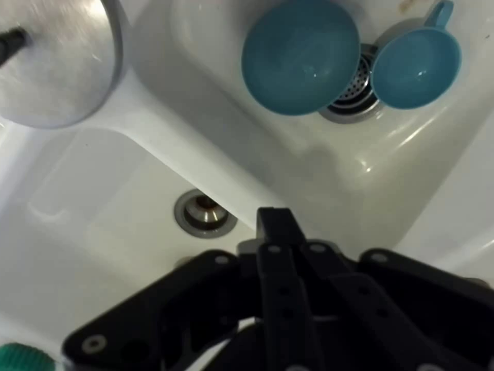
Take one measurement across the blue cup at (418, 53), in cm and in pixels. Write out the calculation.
Physical span ≈ 9.3 cm
Edges: (402, 33), (447, 90)
Apparent span = sqrt((447 - 402)^2 + (90 - 33)^2) = 73 px
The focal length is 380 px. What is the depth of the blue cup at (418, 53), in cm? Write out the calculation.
Depth = focal length * physical span / apparent span = 380 * 9.3 / 73 = 48.4 cm
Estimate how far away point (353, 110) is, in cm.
54.6
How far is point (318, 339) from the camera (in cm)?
8.0
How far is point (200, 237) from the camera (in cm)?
70.2
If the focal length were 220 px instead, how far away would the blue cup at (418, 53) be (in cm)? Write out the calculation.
Depth = focal length * physical span / apparent span = 220 * 9.3 / 73 = 28.0 cm
